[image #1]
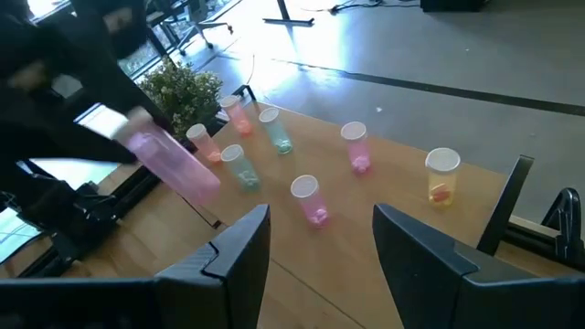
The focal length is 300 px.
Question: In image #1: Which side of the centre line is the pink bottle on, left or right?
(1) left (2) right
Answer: (1) left

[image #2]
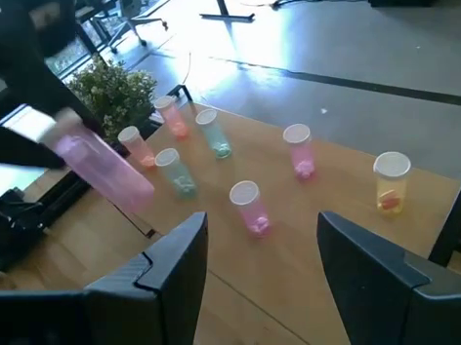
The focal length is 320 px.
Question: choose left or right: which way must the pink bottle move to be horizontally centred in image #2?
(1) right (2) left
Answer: (1) right

